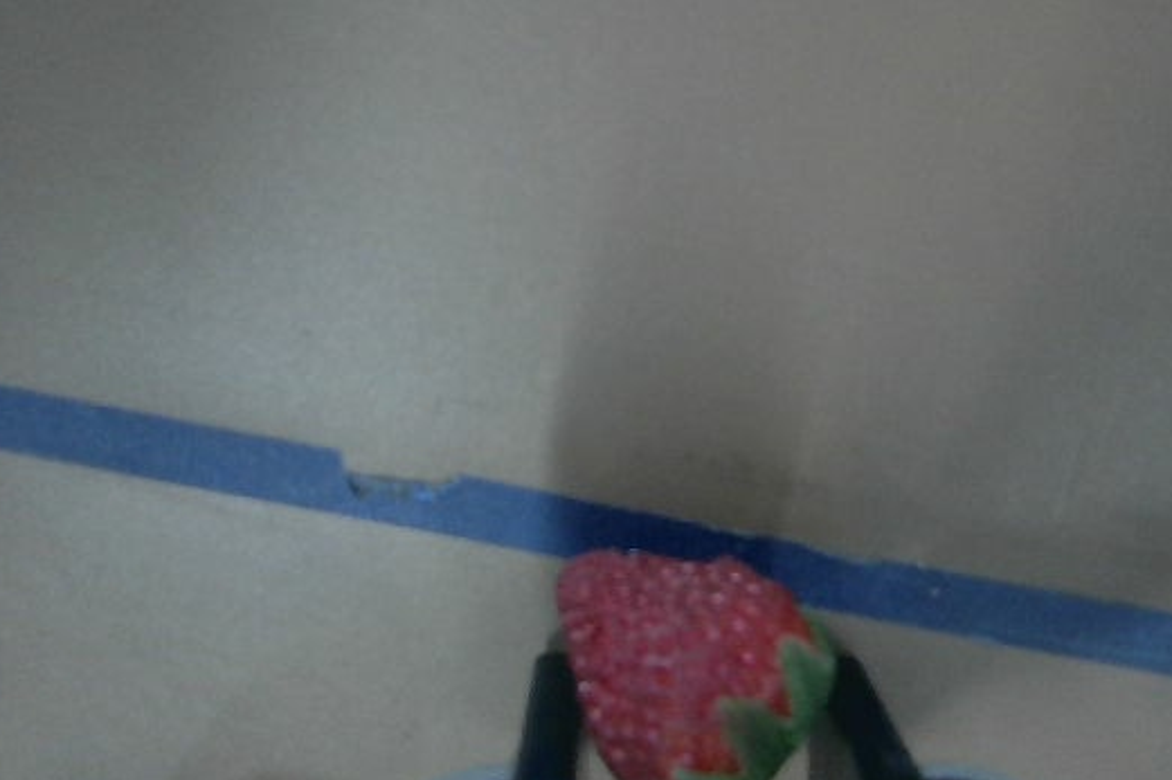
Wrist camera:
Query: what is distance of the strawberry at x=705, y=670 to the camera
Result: I'd say 12.5 cm.
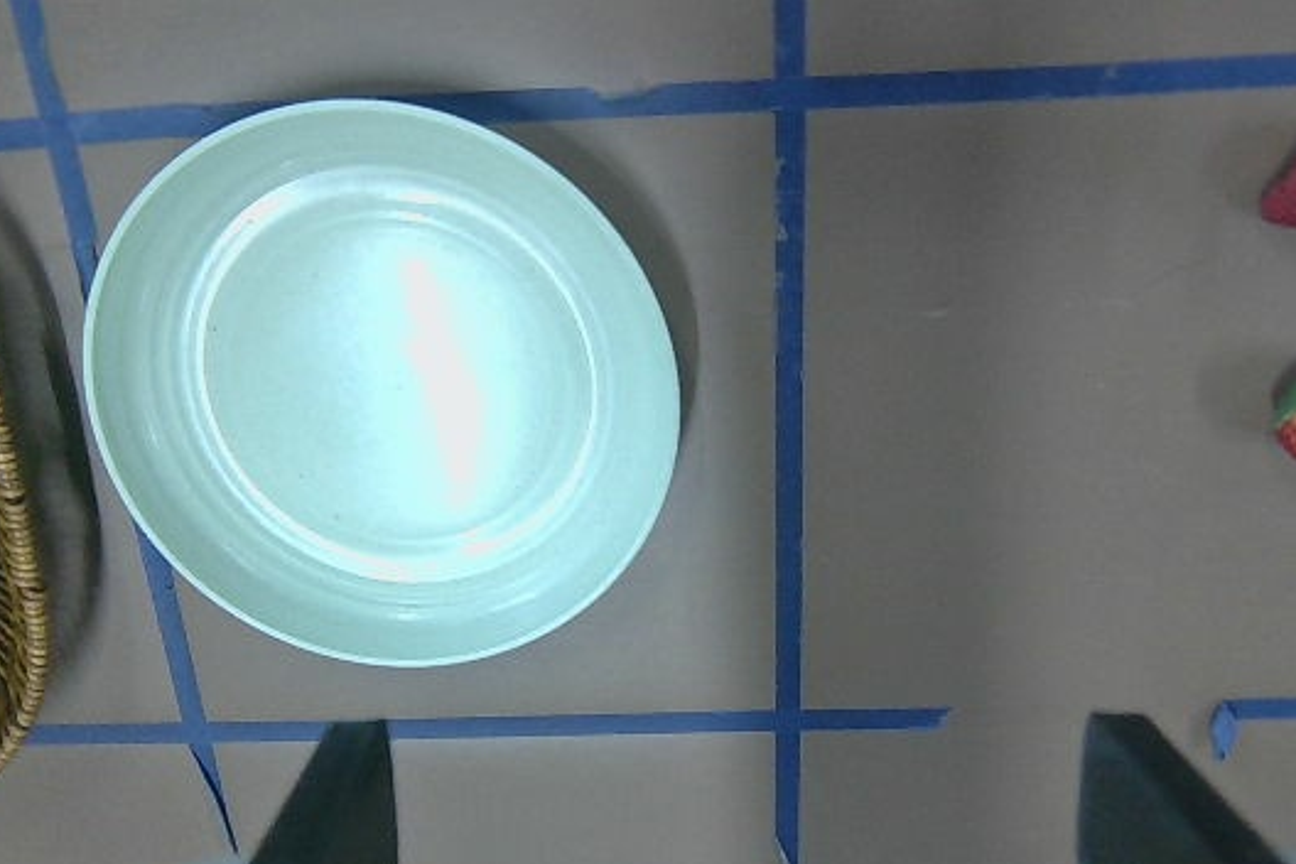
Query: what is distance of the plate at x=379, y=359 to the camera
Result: I'd say 39.1 cm.
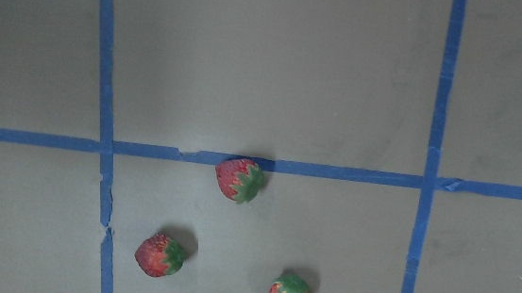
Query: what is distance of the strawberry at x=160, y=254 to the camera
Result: I'd say 31.9 cm.
